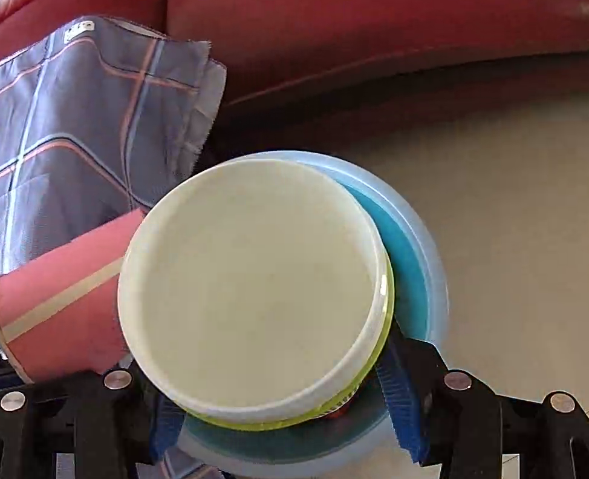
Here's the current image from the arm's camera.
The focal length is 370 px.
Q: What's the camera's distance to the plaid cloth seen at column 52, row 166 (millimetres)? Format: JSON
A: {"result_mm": 249}
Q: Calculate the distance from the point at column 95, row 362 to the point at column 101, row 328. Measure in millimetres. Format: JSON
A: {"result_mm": 17}
